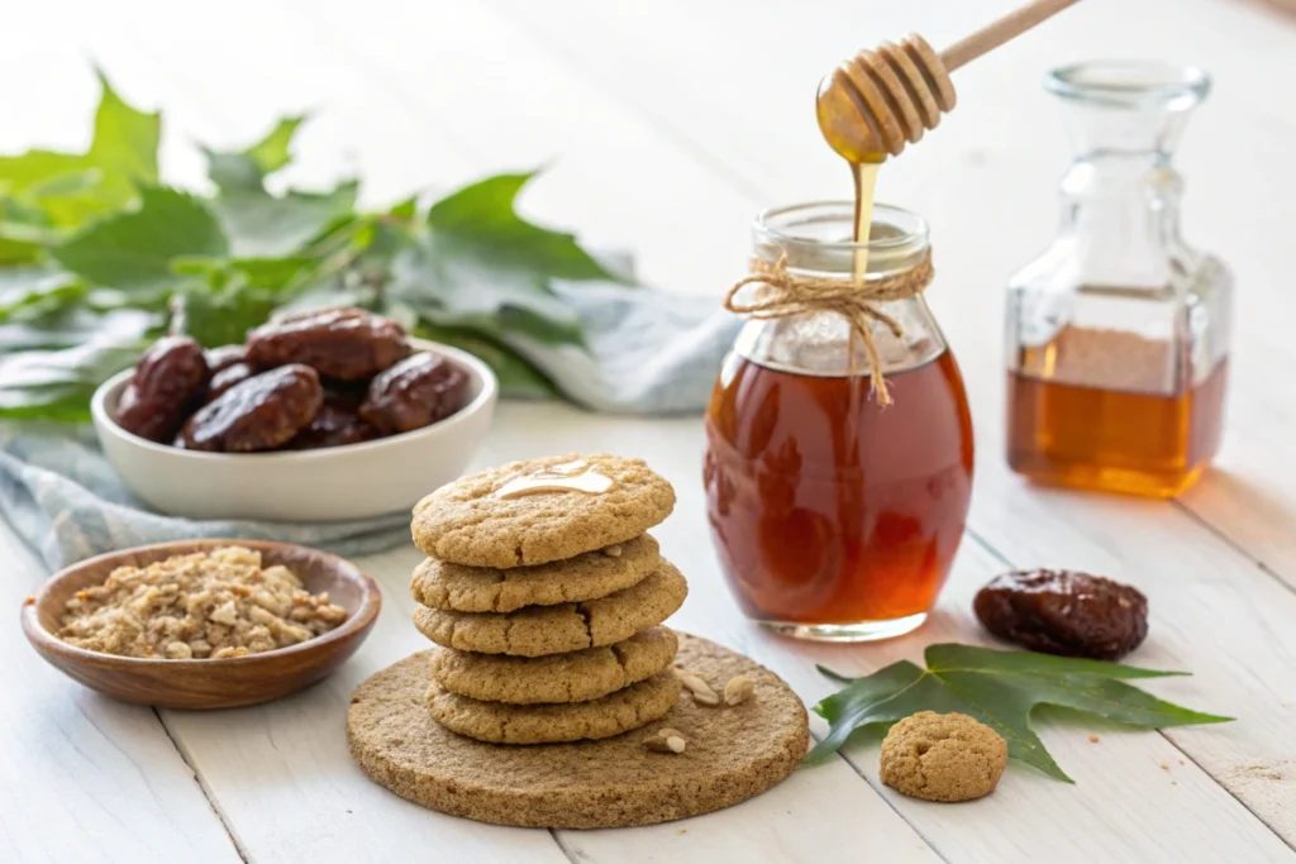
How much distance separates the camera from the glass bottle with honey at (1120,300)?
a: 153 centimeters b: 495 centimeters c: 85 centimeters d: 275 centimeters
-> c
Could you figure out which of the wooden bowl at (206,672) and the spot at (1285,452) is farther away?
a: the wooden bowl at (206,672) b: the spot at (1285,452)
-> b
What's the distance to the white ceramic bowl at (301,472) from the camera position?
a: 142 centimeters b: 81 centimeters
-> b
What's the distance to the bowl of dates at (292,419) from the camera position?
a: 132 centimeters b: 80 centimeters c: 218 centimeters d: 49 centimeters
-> b
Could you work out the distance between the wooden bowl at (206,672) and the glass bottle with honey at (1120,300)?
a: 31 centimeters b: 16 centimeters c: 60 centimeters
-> a
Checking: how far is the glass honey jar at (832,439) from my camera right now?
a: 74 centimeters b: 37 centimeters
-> a
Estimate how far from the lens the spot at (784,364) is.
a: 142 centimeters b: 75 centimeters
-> b
